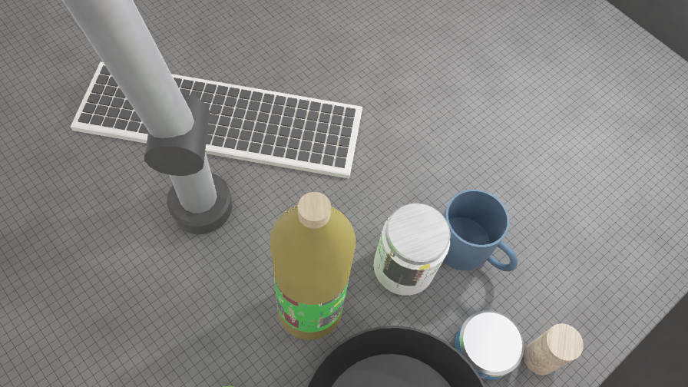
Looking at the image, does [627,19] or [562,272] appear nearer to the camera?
[562,272]

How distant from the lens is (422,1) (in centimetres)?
110.5

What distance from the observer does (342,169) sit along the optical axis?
912 mm

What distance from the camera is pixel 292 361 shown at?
31.00 inches

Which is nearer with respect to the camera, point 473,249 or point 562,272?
point 473,249

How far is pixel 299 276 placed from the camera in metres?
0.594

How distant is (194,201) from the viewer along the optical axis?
809mm

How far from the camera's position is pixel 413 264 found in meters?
0.740

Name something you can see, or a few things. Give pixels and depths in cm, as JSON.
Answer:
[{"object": "bottle", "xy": [312, 266], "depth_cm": 58.5}, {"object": "keyboard", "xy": [239, 124], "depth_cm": 93.5}, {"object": "jar", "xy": [411, 249], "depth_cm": 73.5}, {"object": "mug", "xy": [479, 228], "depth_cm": 89.1}]

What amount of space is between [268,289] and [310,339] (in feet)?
0.299

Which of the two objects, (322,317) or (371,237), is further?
(371,237)

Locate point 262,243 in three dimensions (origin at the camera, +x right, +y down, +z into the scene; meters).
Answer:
(-0.116, 0.072, 0.862)

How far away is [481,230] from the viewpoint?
88.9cm

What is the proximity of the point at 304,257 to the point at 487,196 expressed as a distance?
1.135 feet

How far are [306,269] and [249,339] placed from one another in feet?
0.840

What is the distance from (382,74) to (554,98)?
0.970ft

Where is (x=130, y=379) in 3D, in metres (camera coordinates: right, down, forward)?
(-0.271, 0.237, 0.764)

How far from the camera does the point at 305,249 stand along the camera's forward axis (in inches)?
22.61
